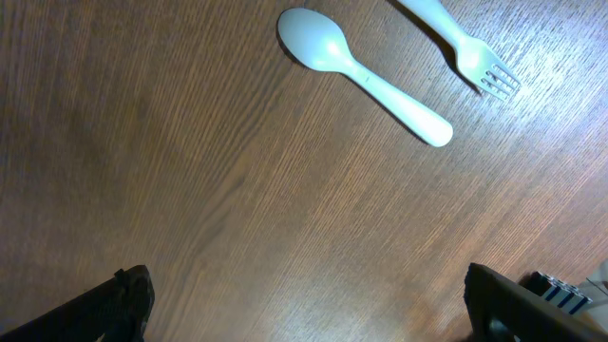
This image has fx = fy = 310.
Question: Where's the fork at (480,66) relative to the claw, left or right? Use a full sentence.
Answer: Compared with the jaws, the fork at (480,66) is off to the right.

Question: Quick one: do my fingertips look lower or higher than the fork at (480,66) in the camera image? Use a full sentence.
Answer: The fingertips are lower in the camera image.

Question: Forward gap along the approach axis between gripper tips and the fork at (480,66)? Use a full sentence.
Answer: To be level with the fork at (480,66), the gripper must still advance 16.7cm.

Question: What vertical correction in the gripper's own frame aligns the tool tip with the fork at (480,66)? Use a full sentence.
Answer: For the arm to point straight at the fork at (480,66), its up/down shift in the gripper's own frame is 4.7cm up.

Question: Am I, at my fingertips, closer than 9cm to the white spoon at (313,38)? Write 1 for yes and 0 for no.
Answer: 0

